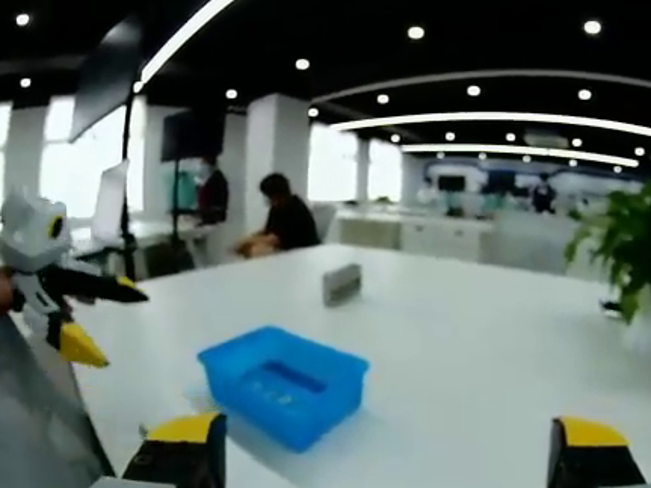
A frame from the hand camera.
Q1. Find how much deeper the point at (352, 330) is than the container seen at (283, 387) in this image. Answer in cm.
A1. Depth difference is 17.5 centimetres.

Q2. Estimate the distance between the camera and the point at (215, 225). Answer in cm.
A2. 246.7 centimetres from the camera.

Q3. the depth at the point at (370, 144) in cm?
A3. The depth is 533.9 centimetres.

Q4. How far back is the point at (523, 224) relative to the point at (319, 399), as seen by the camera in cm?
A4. It's 112.2 centimetres deeper.

